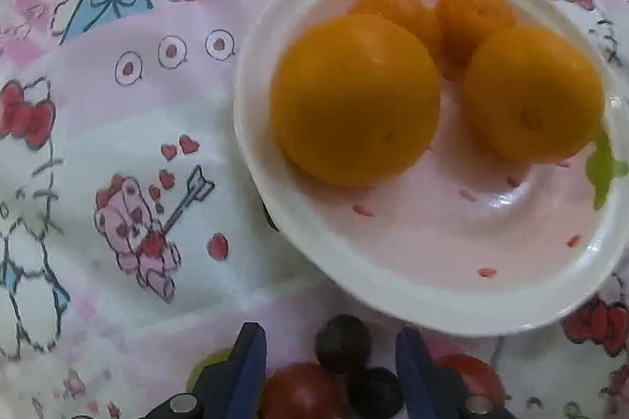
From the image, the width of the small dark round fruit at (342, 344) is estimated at 2.1cm.
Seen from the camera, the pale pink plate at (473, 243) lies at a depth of 15.0cm.
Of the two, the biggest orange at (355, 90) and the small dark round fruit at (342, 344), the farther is the small dark round fruit.
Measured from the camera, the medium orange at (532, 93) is 11.3cm away.
